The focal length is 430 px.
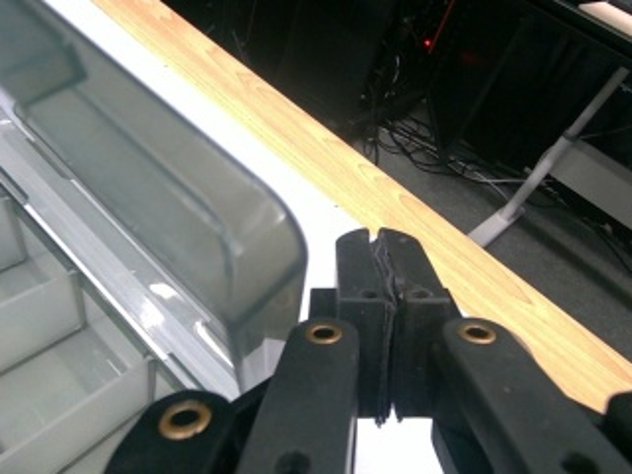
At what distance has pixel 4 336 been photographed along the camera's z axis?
164 millimetres

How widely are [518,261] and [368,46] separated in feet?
2.868

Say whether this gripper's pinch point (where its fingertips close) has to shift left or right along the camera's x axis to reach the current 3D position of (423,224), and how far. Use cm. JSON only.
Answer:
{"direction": "right", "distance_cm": 7.6}

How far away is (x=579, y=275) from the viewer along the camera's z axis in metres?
1.494

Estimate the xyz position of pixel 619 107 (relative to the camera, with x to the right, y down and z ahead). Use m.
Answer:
(0.967, -0.413, 1.313)

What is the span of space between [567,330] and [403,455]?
195mm

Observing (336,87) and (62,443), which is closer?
(62,443)

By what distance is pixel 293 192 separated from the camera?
305 millimetres

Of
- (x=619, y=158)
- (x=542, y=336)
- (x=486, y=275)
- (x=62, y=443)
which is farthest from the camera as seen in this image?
(x=619, y=158)

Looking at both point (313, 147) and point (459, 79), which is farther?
point (459, 79)

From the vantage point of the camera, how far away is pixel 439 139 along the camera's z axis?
5.237 ft

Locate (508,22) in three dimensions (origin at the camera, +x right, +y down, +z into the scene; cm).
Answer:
(57.5, -63.9, 124.6)

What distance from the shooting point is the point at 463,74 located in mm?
1513

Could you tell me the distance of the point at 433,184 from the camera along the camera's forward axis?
64.18 inches

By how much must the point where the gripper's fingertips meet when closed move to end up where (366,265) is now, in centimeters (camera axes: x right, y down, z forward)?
(-0.4, -0.1, -2.0)

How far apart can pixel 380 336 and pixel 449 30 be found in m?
1.894

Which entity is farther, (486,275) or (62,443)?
(486,275)

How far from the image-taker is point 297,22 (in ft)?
4.454

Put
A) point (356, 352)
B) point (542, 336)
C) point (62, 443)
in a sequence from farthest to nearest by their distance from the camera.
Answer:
point (542, 336) > point (62, 443) > point (356, 352)

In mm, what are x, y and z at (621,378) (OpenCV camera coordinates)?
(223, 103, 300)

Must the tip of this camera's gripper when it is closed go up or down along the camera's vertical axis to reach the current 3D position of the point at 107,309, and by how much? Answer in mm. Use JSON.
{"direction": "down", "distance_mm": 21}

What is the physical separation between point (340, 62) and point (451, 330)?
1.453 meters

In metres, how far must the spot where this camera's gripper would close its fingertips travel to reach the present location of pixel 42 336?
0.147

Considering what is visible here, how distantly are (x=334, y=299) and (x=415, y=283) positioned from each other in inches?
0.64

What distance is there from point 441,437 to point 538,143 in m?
1.889

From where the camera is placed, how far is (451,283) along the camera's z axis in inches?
12.50

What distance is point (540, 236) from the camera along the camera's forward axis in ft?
5.207
